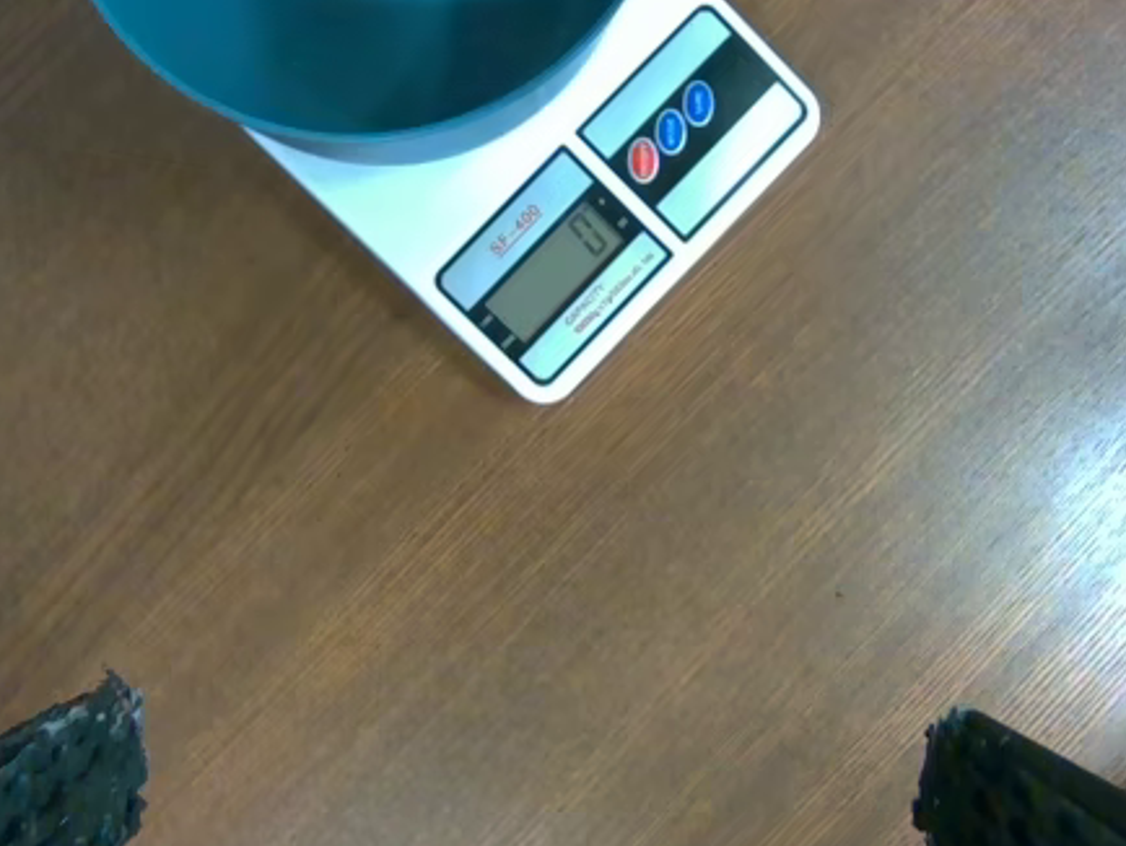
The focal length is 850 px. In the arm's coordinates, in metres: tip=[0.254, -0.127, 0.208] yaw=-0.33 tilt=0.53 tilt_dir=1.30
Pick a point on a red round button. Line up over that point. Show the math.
Red round button: at (644, 154)
Where the gripper would land: (561, 586)
Error right in the picture ~ 0.028 m
Error up in the picture ~ 0.156 m
Picture right, in the arm's axes = (cos(yaw), sin(yaw)) = (cos(-0.33), sin(-0.33)) = (0.946, -0.324)
Picture up, in the arm's axes = (-sin(yaw), cos(yaw)) = (0.324, 0.946)
Move = error right * picture right + error up * picture up = 0.028 * (0.946, -0.324) + 0.156 * (0.324, 0.946) = (0.077, 0.139) m
New position = tip + move = (0.254, -0.127) + (0.077, 0.139) = (0.331, 0.012) m
Length of the move = sqrt(0.077**2 + 0.139**2) = 0.159 m
Lined up already (within 0.02 m)? 0.159 >= 0.02, so no
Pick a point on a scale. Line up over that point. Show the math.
Scale: at (540, 229)
Where the gripper would land: (561, 586)
Error right in the picture ~ -0.009 m
Error up in the picture ~ 0.127 m
Picture right, in the arm's axes = (cos(yaw), sin(yaw)) = (cos(-0.33), sin(-0.33)) = (0.946, -0.324)
Picture up, in the arm's axes = (-sin(yaw), cos(yaw)) = (0.324, 0.946)
Move = error right * picture right + error up * picture up = -0.009 * (0.946, -0.324) + 0.127 * (0.324, 0.946) = (0.033, 0.123) m
New position = tip + move = (0.254, -0.127) + (0.033, 0.123) = (0.287, -0.004) m
Length of the move = sqrt(0.033**2 + 0.123**2) = 0.127 m
Lined up already (within 0.02 m)? 0.127 >= 0.02, so no
